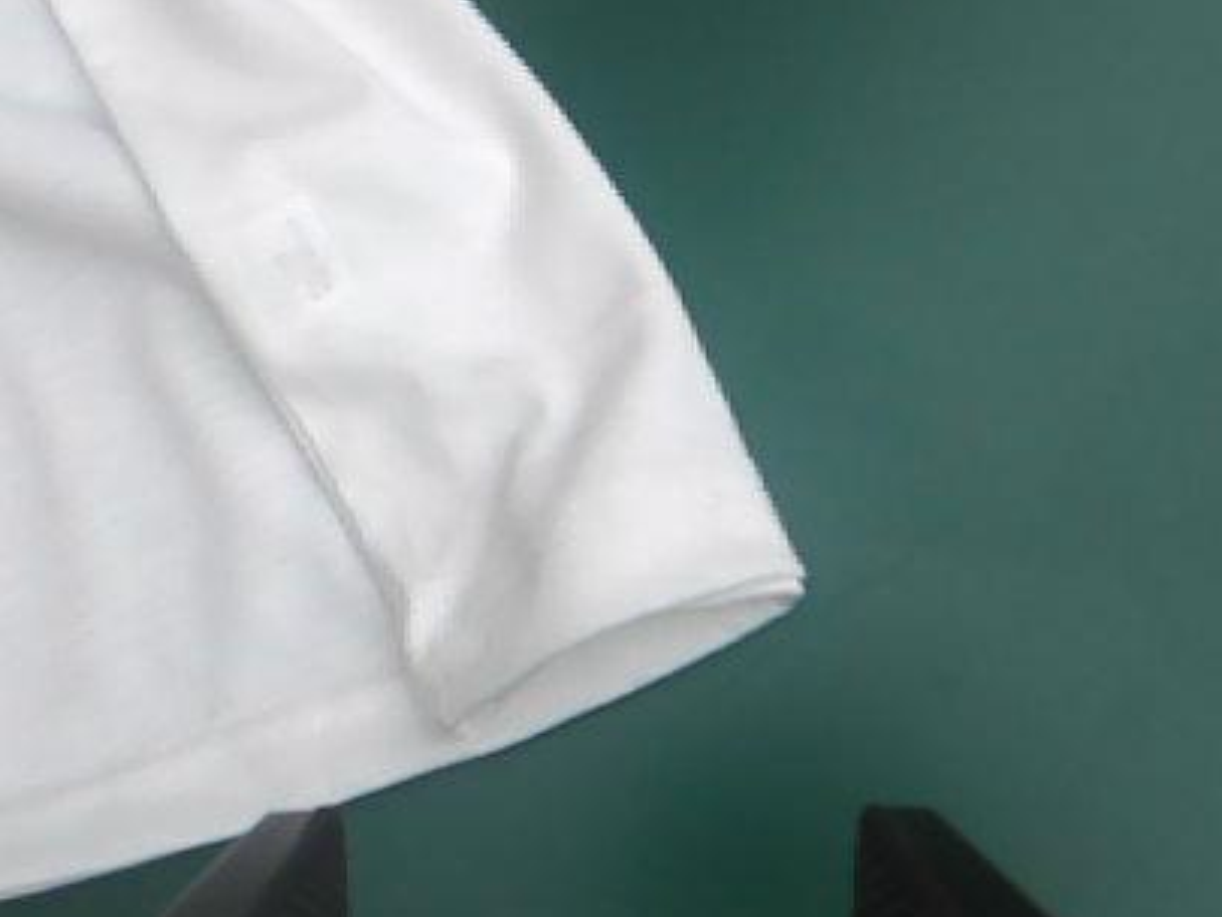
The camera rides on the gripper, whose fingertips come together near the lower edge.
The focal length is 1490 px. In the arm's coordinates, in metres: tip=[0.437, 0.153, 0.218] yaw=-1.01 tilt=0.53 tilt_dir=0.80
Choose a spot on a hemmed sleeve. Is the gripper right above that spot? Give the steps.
Hemmed sleeve: at (426, 269)
Where the gripper would land: (685, 833)
Offset right in the image ≈ -0.050 m
Offset up in the image ≈ 0.102 m
Image right, in the arm's axes = (cos(yaw), sin(yaw)) = (cos(-1.01), sin(-1.01)) = (0.532, -0.847)
Image up, in the arm's axes = (-sin(yaw), cos(yaw)) = (0.847, 0.532)
Move = offset right * image right + offset up * image up = -0.050 * (0.532, -0.847) + 0.102 * (0.847, 0.532) = (0.060, 0.097) m
Goal = tip + move = (0.437, 0.153) + (0.060, 0.097) = (0.497, 0.250) m
Length of the move = sqrt(0.060^2 + 0.097^2) = 0.114 m
Lined up (within 0.02 m)? 0.114 >= 0.02, so no
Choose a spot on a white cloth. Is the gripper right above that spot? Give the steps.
White cloth: at (170, 420)
Where the gripper would land: (685, 833)
Offset right in the image ≈ -0.099 m
Offset up in the image ≈ 0.074 m
Image right, in the arm's axes = (cos(yaw), sin(yaw)) = (cos(-1.01), sin(-1.01)) = (0.532, -0.847)
Image up, in the arm's axes = (-sin(yaw), cos(yaw)) = (0.847, 0.532)
Move = offset right * image right + offset up * image up = -0.099 * (0.532, -0.847) + 0.074 * (0.847, 0.532) = (0.010, 0.123) m
Goal = tip + move = (0.437, 0.153) + (0.010, 0.123) = (0.447, 0.276) m
Length of the move = sqrt(0.010^2 + 0.123^2) = 0.123 m
Lined up (within 0.02 m)? 0.123 >= 0.02, so no
